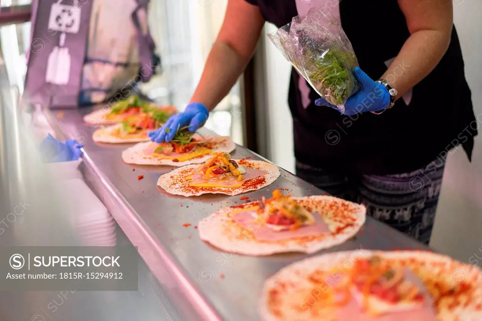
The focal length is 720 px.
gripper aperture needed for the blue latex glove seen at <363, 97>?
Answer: 0.10 meters
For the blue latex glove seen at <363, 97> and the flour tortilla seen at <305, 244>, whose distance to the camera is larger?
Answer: the blue latex glove
